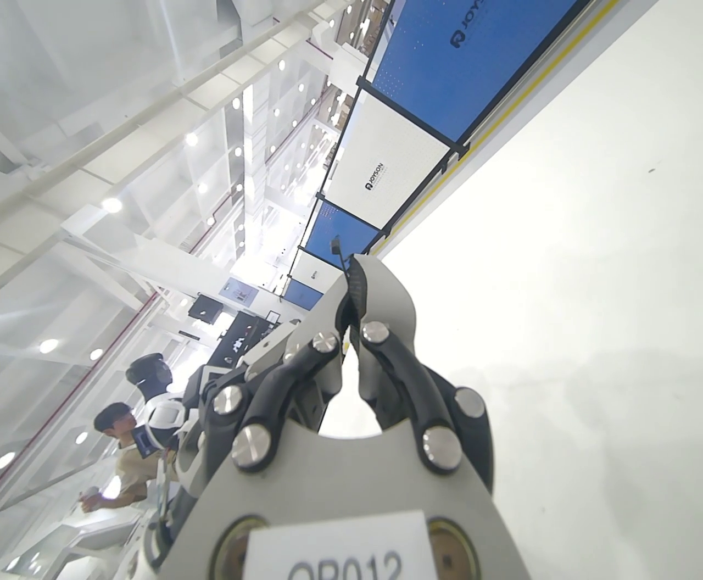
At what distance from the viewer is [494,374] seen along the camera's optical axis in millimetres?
221

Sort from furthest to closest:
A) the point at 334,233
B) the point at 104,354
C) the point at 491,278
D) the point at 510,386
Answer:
the point at 104,354 → the point at 334,233 → the point at 491,278 → the point at 510,386

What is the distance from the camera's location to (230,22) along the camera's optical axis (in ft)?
17.69

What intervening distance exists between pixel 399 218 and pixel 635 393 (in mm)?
3158

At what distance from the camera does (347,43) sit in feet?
23.59

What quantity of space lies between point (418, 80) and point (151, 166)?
4939 mm

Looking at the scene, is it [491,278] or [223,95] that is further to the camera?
[223,95]

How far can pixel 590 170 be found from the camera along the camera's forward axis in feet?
0.75

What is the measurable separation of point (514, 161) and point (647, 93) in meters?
0.14

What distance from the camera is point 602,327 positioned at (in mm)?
164

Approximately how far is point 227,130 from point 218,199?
1.76 m

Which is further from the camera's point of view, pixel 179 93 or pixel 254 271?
pixel 254 271

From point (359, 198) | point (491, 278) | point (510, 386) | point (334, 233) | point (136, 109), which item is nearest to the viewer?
point (510, 386)

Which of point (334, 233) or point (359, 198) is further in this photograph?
point (334, 233)

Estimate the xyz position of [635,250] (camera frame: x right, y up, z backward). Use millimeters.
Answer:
(188, 19, -167)

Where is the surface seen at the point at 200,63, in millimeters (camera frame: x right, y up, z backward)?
(-3366, 4616, -5250)

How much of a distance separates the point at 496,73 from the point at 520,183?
217.7cm

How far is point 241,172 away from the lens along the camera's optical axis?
7091mm

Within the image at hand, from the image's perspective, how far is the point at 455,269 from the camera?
355 millimetres

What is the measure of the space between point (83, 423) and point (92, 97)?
695.5 cm

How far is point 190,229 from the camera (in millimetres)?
6493

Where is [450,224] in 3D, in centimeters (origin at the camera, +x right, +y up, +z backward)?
(16.6, 9.5, -43.7)

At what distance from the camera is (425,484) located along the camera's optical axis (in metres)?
0.06
